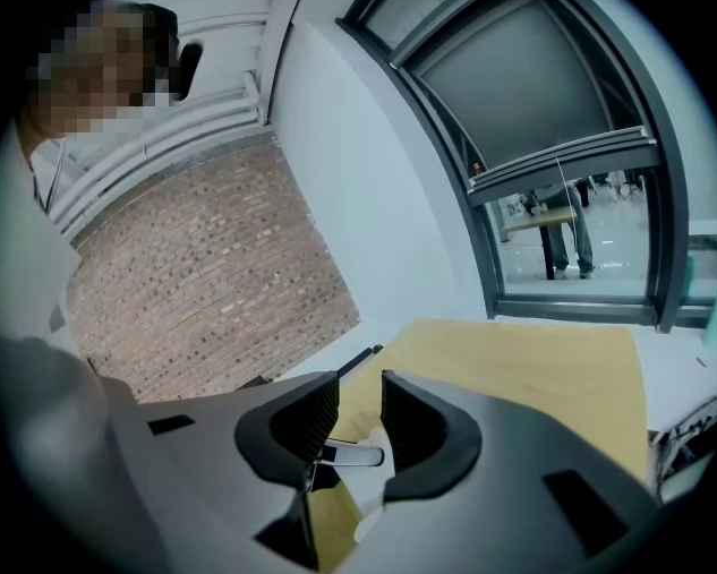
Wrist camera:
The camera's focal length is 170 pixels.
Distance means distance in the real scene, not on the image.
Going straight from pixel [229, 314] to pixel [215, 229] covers 27.9 inches.
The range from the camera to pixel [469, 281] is 28.9 inches.
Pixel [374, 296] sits 51.1 inches from the camera.
